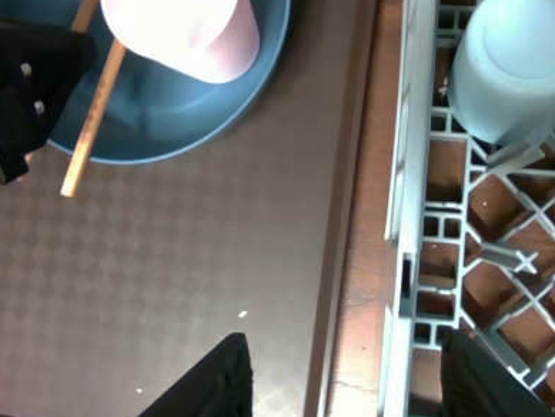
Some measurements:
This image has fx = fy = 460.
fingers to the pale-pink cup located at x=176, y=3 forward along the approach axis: 18.9 cm
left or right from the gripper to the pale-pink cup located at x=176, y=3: left
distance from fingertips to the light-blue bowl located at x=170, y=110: 27.7 cm
